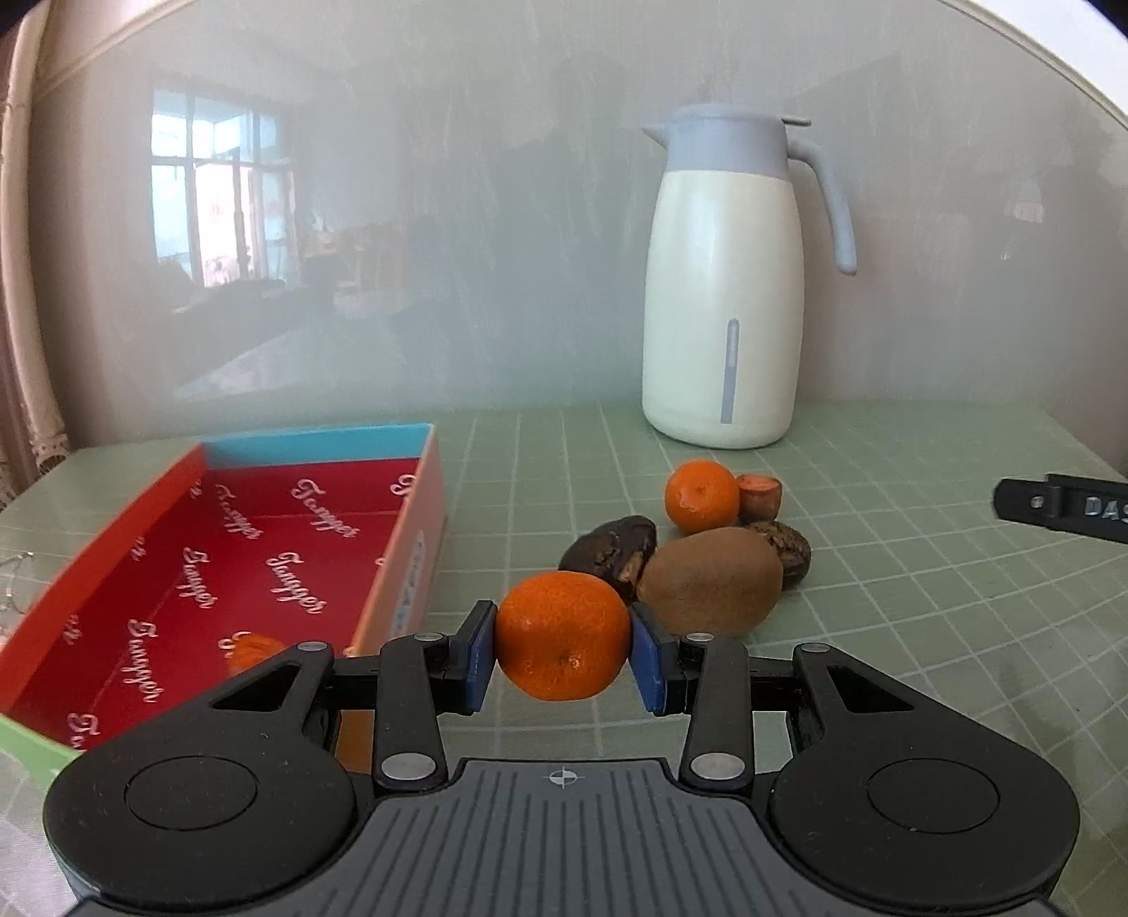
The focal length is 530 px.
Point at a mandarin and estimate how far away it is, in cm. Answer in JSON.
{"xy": [562, 628], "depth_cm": 12.0}
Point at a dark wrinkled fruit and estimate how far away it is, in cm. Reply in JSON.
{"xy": [793, 539], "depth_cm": 23.6}
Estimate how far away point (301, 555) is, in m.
0.267
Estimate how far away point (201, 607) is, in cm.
22.2
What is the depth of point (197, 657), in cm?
19.1
